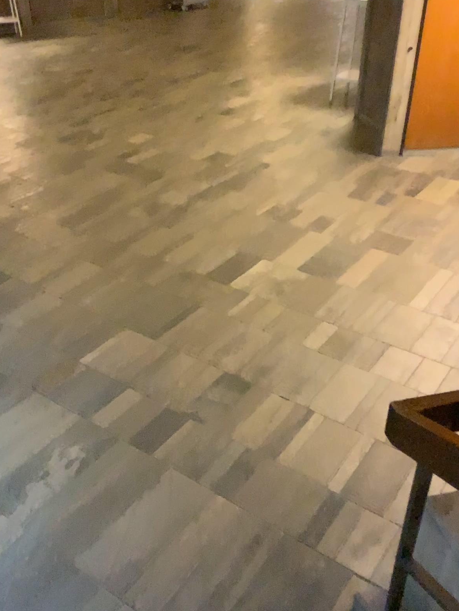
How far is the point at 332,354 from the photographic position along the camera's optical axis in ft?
11.6

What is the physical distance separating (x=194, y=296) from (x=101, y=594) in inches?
82.6

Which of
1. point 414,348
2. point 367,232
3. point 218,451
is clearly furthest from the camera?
point 367,232

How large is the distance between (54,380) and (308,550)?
1.63 metres

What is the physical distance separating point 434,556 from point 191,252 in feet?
9.68

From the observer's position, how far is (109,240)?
4.67m

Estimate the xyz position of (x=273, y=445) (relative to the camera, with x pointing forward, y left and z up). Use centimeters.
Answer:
(293, -21, -66)

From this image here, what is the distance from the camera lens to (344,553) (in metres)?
2.44

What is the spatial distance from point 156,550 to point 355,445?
105cm

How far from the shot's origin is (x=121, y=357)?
349 cm

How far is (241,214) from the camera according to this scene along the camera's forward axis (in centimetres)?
498

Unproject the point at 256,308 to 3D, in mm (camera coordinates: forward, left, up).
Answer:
(3924, -169, -16)

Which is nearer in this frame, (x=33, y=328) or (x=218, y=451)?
(x=218, y=451)

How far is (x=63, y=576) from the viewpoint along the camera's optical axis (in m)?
2.34

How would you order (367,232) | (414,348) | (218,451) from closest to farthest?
(218,451), (414,348), (367,232)

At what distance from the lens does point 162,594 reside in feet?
7.50

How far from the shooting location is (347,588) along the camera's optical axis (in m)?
2.31

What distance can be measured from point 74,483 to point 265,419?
0.96 m

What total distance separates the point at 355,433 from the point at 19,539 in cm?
158

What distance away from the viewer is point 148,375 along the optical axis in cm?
336

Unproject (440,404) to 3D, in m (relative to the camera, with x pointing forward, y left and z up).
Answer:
(1.75, -0.59, -0.28)

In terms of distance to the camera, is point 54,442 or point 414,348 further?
point 414,348
